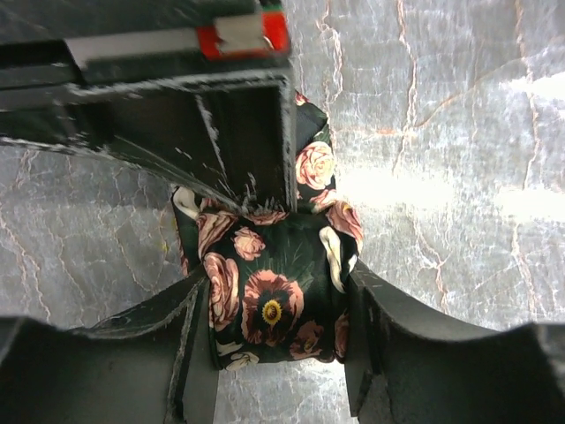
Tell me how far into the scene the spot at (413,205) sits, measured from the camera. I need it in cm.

18 centimeters

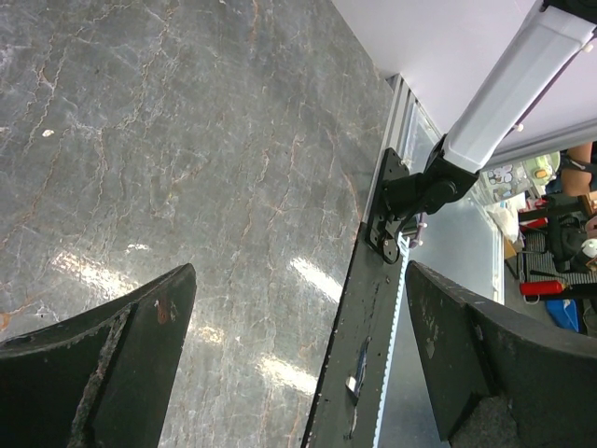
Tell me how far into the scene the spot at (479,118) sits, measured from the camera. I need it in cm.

43 centimeters

